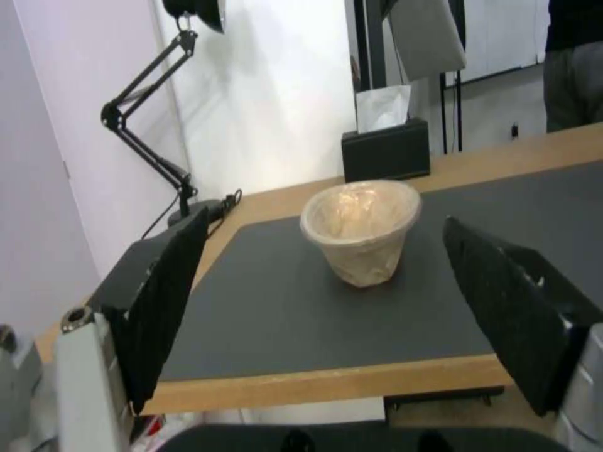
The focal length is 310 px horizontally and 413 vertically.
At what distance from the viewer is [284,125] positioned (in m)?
0.887

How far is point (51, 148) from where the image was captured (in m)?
0.933

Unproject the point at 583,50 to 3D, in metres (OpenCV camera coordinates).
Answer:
(0.890, -0.418, 0.954)

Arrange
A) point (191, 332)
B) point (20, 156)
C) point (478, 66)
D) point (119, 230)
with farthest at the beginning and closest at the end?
point (478, 66) > point (119, 230) > point (20, 156) > point (191, 332)

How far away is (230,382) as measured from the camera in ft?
1.037

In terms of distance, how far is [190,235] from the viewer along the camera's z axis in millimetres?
111

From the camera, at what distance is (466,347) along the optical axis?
0.275 meters

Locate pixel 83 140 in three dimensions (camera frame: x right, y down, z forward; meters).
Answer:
(-0.680, -0.204, 0.945)

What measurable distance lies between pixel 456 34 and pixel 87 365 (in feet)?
6.512

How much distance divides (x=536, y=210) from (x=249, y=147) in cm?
70.5

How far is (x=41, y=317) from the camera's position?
2.794 feet

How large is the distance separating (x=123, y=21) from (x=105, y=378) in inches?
40.03

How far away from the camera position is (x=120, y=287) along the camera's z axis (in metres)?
0.083

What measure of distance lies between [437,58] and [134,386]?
2073mm

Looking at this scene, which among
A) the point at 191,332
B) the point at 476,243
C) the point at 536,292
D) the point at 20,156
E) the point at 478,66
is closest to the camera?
the point at 536,292

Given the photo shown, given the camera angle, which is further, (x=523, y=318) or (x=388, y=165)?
(x=388, y=165)

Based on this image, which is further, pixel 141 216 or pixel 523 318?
pixel 141 216

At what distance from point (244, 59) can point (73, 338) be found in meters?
0.883

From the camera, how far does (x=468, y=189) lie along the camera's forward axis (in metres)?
0.570

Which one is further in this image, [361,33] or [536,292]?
[361,33]

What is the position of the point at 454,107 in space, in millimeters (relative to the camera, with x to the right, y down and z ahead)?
(1351, -793, 2671)

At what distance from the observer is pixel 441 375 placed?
0.274 metres

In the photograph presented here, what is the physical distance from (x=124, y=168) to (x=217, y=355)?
0.791 m
